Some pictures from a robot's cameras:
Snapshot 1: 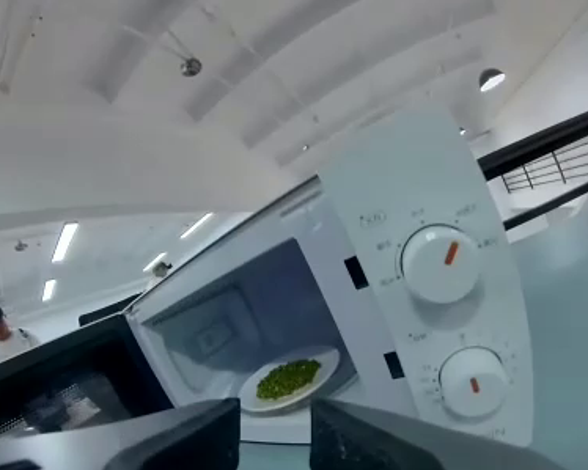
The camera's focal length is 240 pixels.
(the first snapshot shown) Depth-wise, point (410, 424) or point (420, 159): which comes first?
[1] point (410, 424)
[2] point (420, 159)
[1]
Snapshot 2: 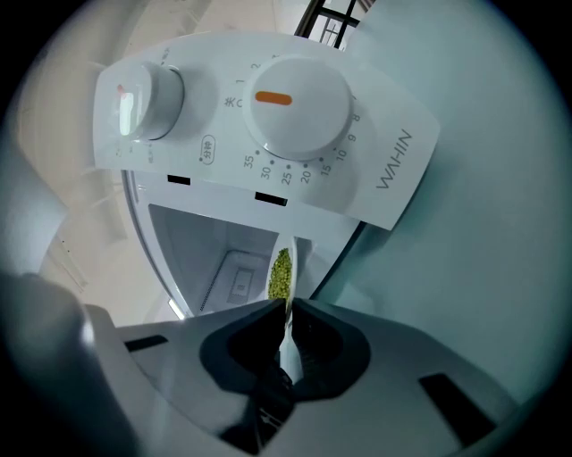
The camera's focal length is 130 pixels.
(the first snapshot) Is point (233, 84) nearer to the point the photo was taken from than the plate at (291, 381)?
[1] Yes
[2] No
[2]
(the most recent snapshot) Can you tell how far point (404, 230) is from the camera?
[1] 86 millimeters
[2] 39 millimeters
[1]
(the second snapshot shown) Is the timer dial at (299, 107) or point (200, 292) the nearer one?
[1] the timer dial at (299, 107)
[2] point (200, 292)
[1]
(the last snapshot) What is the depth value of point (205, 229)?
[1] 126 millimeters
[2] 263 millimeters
[2]
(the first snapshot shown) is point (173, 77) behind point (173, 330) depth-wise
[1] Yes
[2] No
[1]
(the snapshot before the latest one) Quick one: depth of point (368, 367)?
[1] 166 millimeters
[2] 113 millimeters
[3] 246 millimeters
[1]
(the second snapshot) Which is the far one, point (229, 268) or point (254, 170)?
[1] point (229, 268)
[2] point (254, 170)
[1]
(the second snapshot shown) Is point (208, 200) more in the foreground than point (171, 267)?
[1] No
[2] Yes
[2]
